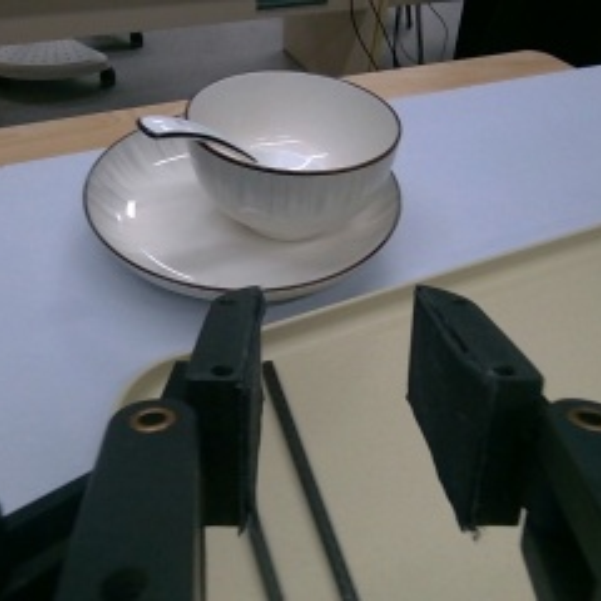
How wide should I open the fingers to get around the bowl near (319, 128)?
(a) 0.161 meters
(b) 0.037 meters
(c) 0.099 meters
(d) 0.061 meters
(c) 0.099 meters

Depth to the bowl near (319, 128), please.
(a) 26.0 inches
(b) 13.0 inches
(b) 13.0 inches

